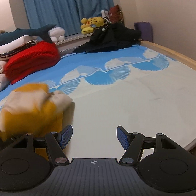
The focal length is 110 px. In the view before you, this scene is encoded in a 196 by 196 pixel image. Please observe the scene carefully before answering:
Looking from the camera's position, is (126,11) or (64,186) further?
(126,11)

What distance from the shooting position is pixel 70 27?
1732 mm

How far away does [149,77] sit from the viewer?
0.498 meters

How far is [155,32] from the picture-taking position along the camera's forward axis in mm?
1096

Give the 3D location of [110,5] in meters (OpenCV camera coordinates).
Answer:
(0.258, -1.727, 1.584)

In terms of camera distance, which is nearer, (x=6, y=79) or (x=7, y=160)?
(x=7, y=160)

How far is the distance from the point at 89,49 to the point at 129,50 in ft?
1.288

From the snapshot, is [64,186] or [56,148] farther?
[56,148]

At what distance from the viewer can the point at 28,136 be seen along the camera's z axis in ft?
0.251

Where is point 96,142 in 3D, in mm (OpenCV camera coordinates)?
(-4, 122, 291)

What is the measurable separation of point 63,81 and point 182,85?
0.631m

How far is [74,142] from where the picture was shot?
30.5cm

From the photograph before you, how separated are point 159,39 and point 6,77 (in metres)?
1.732

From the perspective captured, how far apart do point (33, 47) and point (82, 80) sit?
2.228ft

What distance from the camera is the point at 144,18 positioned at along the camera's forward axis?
44.42 inches

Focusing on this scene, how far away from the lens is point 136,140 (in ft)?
0.260

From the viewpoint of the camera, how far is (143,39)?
118.4cm

